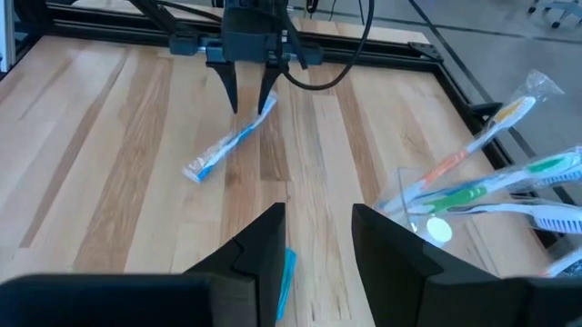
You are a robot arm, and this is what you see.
**Question:** Give me the direct distance from the spot at (568,76) to the spot at (399,296). [inches] Answer in a sentence.
**Answer:** The actual distance between the spot at (568,76) and the spot at (399,296) is close to 146.7 inches.

**Question:** Estimate how far from the lens the spot at (554,181) is. [inches] Answer in a sentence.
**Answer:** As far as I can tell, the spot at (554,181) is 9.5 inches from the camera.

**Question:** The spot at (568,76) is less than 60 inches from camera, true?
**Answer:** No.

**Question:** Does the camera see the spot at (559,143) at a greater distance than the spot at (382,171)?
**Answer:** Yes.

